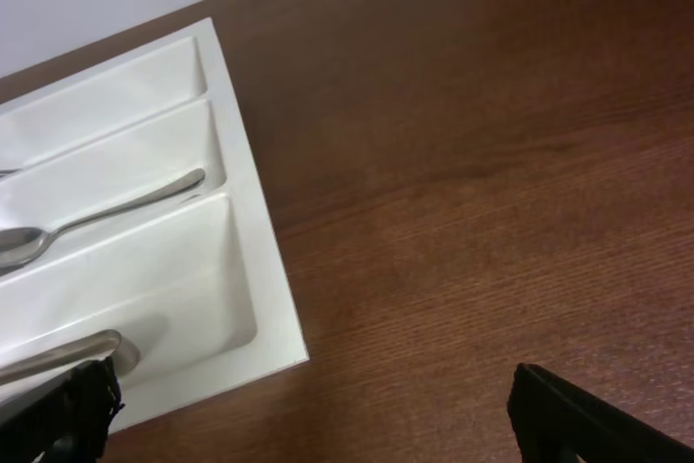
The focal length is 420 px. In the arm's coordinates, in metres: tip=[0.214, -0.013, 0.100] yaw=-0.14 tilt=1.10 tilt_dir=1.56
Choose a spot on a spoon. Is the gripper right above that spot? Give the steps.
Spoon: pixel (7, 248)
Going straight down, the gripper lands at: (371, 461)
Error right in the picture ≈ -0.256 m
Error up in the picture ≈ 0.144 m
Picture right, in the arm's axes = (cos(yaw), sin(yaw)) = (cos(-0.14), sin(-0.14)) = (0.990, -0.140)
Picture up, in the arm's axes = (-sin(yaw), cos(yaw)) = (0.140, 0.990)
Move = error right * picture right + error up * picture up = -0.256 * (0.990, -0.140) + 0.144 * (0.140, 0.990) = (-0.233, 0.178) m
Target = tip + move = (0.214, -0.013) + (-0.233, 0.178) = (-0.019, 0.165) m
Length of the move = sqrt((-0.233)^2 + 0.178^2) = 0.293 m
Lined up (within 0.02 m)? 0.293 >= 0.02, so no
